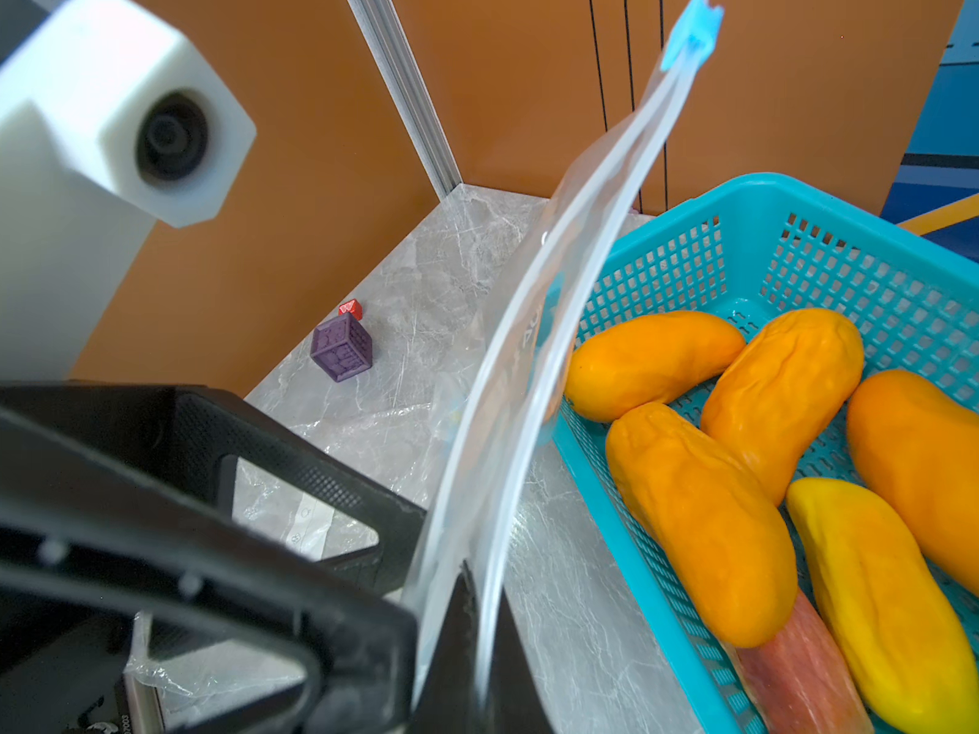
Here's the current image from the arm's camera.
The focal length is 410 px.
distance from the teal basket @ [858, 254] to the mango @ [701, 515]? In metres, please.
I get 0.22 m.
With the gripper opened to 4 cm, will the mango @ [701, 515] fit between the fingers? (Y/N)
N
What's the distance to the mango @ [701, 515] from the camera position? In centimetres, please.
Somewhere near 22 cm.
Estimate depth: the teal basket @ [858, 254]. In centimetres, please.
It's about 29 cm away.
